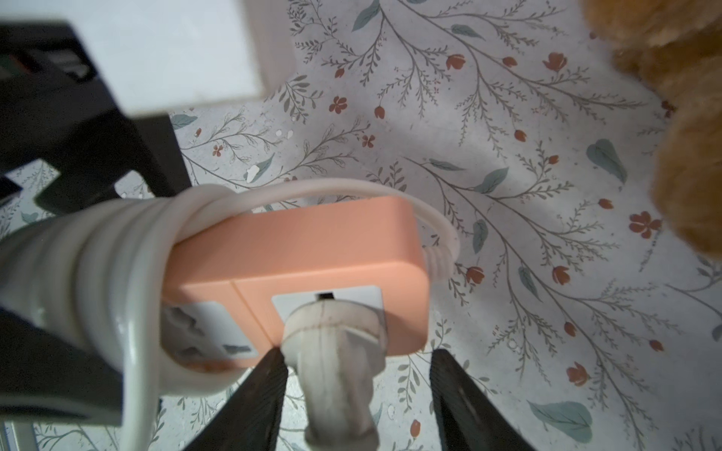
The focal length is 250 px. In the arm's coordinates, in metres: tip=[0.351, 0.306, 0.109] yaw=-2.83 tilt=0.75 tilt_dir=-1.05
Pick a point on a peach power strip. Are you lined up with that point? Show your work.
Peach power strip: at (272, 262)
Where the gripper would land if lowered straight down: (359, 364)
Gap right in the image: about -0.021 m
Gap up in the image: about 0.032 m
Image right, in the arm's axes = (cos(yaw), sin(yaw)) = (cos(-2.83), sin(-2.83)) = (-0.952, -0.307)
Image up, in the arm's axes = (-sin(yaw), cos(yaw)) = (0.307, -0.952)
Move = gap right * image right + gap up * image up = -0.021 * (-0.952, -0.307) + 0.032 * (0.307, -0.952) = (0.030, -0.024) m
New position = tip + move = (0.351, 0.306) + (0.030, -0.024) = (0.381, 0.282) m
Distance to move = sqrt(0.030^2 + (-0.024)^2) = 0.038 m
Lined up (within 0.02 m)? 0.038 >= 0.02, so no
